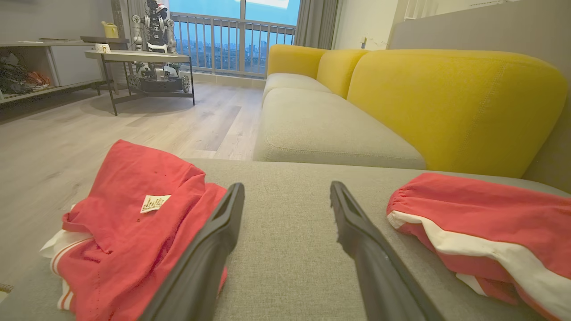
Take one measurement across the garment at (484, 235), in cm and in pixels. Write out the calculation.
Actual size ≈ 12.6 cm
Edges: (473, 289), (495, 183)
Size in the image = √((495 - 473)² + (289 - 183)²) = 108 px
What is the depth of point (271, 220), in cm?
30.0
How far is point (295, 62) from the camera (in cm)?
268.6
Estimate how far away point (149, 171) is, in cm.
27.8
